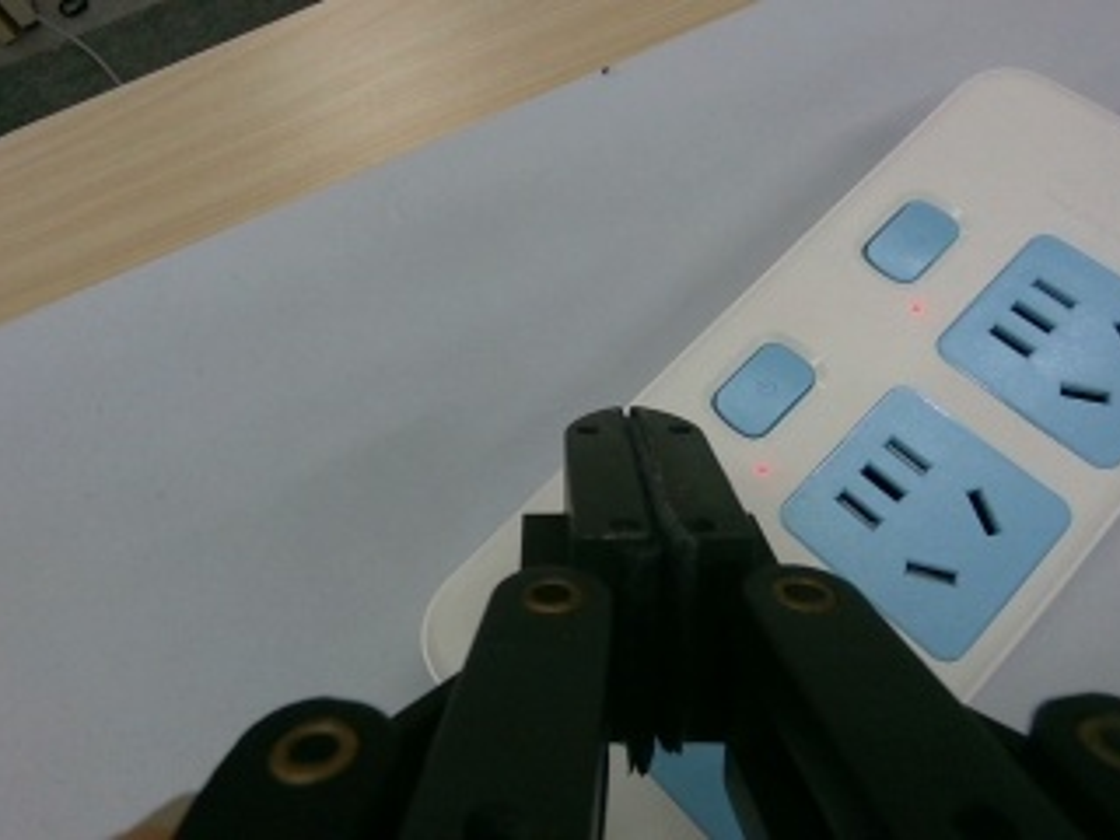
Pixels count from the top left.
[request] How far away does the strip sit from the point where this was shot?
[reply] Depth: 5.5 inches.
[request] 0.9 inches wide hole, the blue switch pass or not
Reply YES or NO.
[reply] YES.
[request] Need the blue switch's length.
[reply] 0.7 inches.
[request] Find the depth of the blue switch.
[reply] Around 5.2 inches.
